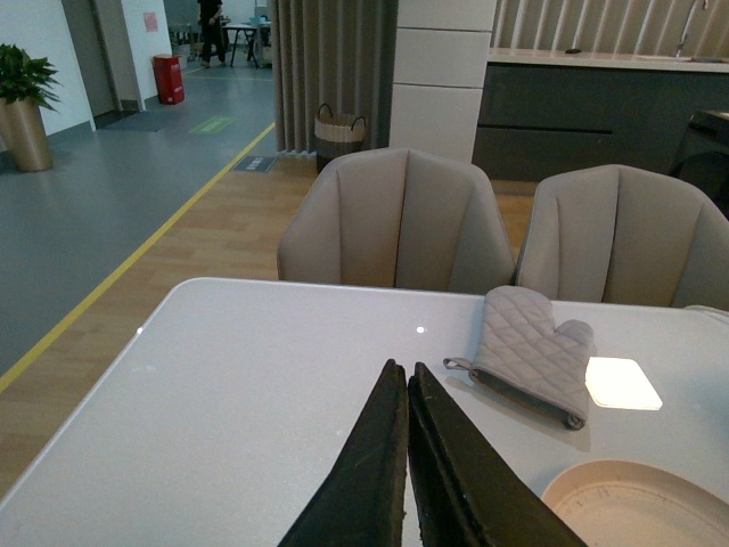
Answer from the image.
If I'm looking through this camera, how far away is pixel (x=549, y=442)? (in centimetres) 50.6
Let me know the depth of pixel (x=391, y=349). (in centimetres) 65.1
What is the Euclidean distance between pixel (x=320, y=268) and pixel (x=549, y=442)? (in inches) 20.8
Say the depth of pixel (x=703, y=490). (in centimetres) 42.3
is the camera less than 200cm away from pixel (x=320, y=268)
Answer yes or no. Yes.
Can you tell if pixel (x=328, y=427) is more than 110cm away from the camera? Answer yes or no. No.
